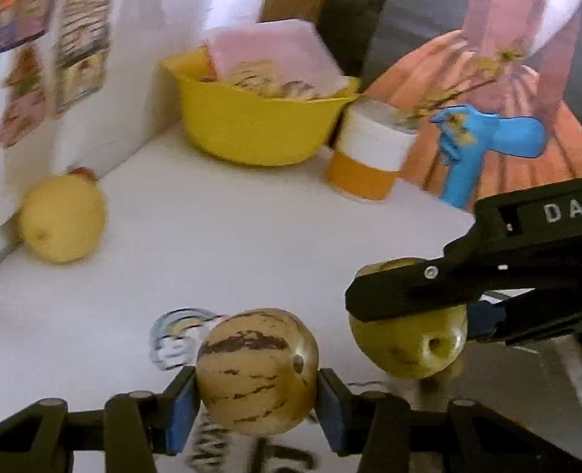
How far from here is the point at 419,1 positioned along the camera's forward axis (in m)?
0.641

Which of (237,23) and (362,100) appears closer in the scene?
(362,100)

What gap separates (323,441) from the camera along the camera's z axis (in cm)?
18.8

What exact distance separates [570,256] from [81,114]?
303 mm

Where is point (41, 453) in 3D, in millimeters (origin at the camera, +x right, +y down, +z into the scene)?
(-48, 41, 60)

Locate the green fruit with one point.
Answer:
[411, 345]

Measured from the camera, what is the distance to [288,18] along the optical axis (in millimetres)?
492

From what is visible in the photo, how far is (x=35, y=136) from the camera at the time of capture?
0.211 metres

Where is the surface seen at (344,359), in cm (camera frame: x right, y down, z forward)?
(3.4, 7.5, 24.4)

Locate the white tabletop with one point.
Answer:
(243, 247)

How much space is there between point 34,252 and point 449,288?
0.245m

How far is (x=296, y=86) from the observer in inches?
15.38

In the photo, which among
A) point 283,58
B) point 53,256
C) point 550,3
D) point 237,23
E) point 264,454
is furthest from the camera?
point 550,3

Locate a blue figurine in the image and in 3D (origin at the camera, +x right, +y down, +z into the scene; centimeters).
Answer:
(475, 142), at (37.1, -19.4, 75.5)

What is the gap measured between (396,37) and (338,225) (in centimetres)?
48.5

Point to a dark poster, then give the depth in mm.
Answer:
(515,31), 633 mm

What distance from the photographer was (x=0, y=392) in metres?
0.148

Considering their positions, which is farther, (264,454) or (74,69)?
(74,69)

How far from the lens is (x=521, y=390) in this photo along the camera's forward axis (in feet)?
0.864

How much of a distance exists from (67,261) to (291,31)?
1.166 feet

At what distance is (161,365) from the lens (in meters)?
0.199
